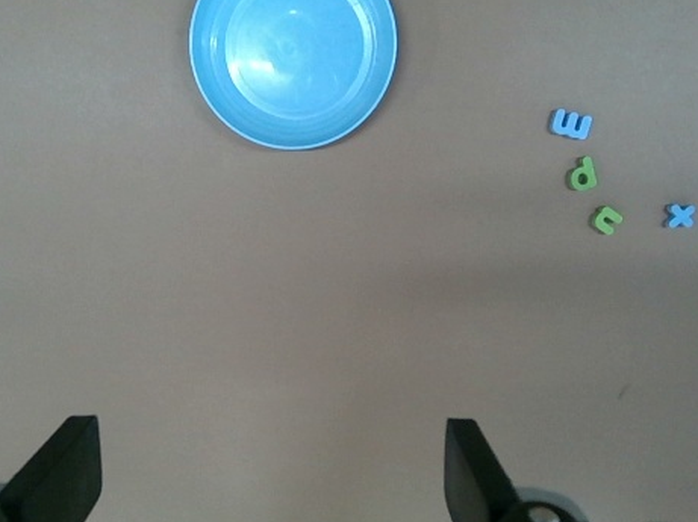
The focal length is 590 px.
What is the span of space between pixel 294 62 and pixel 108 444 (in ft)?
1.542

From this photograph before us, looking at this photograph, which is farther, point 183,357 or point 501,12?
point 183,357

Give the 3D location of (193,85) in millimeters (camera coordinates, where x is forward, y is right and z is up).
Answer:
(575, -158, 178)

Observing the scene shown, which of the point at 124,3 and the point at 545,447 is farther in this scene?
the point at 545,447

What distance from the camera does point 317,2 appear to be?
55.7 centimetres

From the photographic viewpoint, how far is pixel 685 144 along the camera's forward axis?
23.95 inches

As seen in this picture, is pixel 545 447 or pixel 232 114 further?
pixel 545 447

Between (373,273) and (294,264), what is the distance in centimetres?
8.4

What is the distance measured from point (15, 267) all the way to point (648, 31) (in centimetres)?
69.5

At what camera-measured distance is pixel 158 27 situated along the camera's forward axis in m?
0.561

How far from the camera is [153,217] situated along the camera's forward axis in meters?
0.603

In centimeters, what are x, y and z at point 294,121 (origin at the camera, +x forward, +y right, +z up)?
(57.7, -5.5, 13.9)

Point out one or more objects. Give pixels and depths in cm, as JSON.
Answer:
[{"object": "blue plate", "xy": [292, 43], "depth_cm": 56.5}]

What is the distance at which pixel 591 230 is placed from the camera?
2.049 ft

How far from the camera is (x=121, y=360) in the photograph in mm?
638

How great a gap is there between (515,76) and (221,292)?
37.4 centimetres

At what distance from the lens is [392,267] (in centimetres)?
62.5

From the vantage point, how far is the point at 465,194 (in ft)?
2.004
